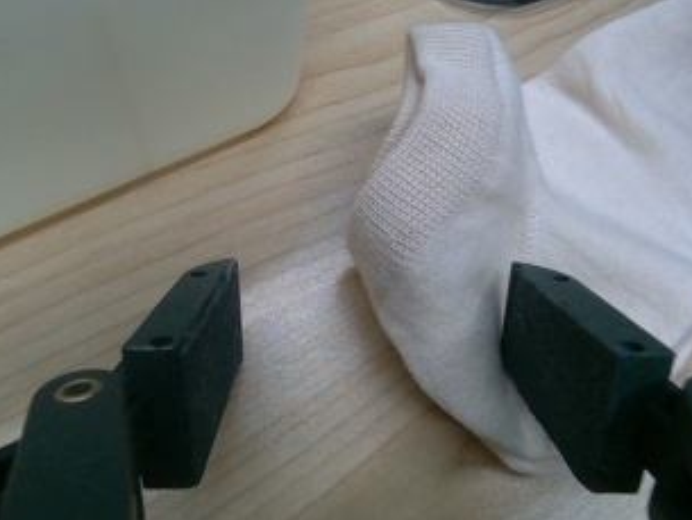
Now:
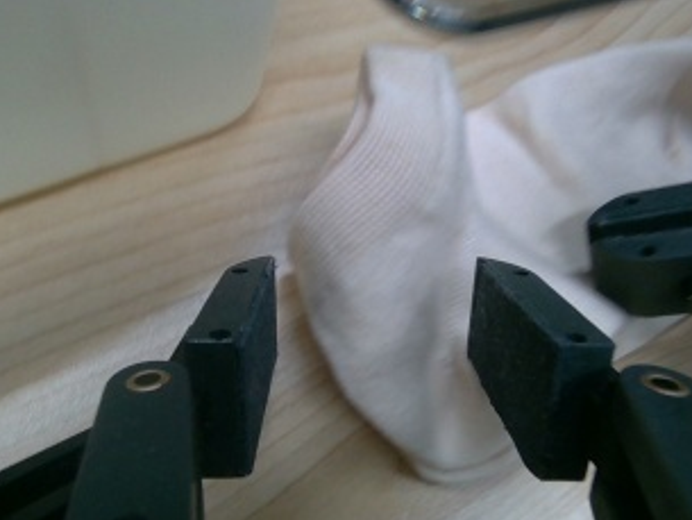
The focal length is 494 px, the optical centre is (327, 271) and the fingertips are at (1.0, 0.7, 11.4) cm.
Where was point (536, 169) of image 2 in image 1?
[605, 133]
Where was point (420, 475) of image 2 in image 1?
[505, 464]
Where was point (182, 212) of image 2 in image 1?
[229, 209]
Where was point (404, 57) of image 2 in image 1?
[452, 32]
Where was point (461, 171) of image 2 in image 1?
[523, 144]
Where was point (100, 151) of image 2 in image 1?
[146, 156]
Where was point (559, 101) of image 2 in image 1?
[624, 56]
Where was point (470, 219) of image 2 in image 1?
[535, 193]
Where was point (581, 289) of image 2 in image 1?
[667, 259]
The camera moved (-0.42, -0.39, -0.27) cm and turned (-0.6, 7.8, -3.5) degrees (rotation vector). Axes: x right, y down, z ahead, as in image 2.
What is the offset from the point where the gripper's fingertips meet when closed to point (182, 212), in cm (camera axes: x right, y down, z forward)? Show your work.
Same point in image 1: (229, 209)
Lens distortion: small
Without the rotation = (229, 209) rotated by (0.6, -7.8, 3.5) degrees = (161, 193)
Shift in x = 161 − 182 = -21 px
Pixels from centre = 161 − 327 = -166 px
Depth = (focal length × move right − pixels from centre × move ahead) / shift = (494 × (-0.42) − (-166) × (-0.27)) / (-21) = (-207.48 − 44.82) / (-21) = -252.3 / (-21) = 12.0 cm
Right of the camera = (x − centre x) × depth / focal length = (182 − 327) × 12.0 / 494 = -3.5 cm
Down from the camera = (y − centre y) × depth / focal length = (212 − 271) × 12.0 / 494 = -1.4 cm
From the fingertips = (right, down, depth) − fingertips = (-3.5, -1.4, 12.0) − (1.0, 0.7, 11.4) = (-4.5, -2.1, 0.6) cm
Between the fingers? no
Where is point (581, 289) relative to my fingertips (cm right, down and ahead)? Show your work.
Same point in image 1: (667, 259)
Lens distortion: small
Without the rotation = (667, 259) rotated by (0.6, -7.8, 3.5) degrees = (576, 272)
Shift in y = 272 − 289 = -17 px
Pixels from centre = 272 − 271 = 1 px
Depth = (focal length × move down − pixels from centre × move ahead) / shift = (494 × (-0.39) − 1 × (-0.27)) / (-17) = (-192.66 − (-0.27)) / (-17) = -192.39 / (-17) = 11.3 cm
Right of the camera = (x − centre x) × depth / focal length = (581 − 327) × 11.3 / 494 = 5.8 cm
Down from the camera = (y − centre y) × depth / focal length = (289 − 271) × 11.3 / 494 = 0.4 cm
From the fingertips = (right, down, depth) − fingertips = (5.8, 0.4, 11.3) − (1.0, 0.7, 11.4) = (4.8, -0.3, -0.1) cm
Between the fingers? maybe
